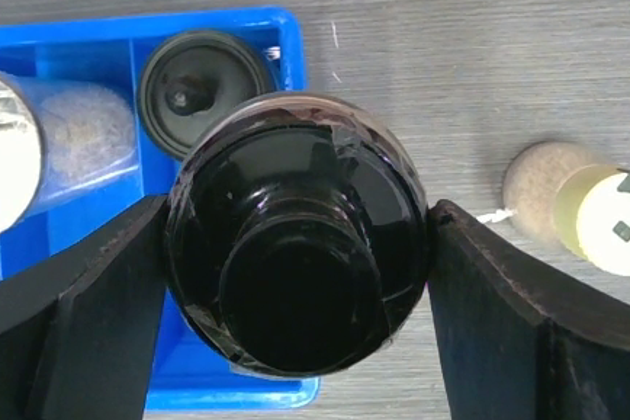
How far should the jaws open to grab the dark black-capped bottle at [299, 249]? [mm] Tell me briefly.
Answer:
Close to 54 mm.
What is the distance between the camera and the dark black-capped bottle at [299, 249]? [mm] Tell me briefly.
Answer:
Estimated at 106 mm.
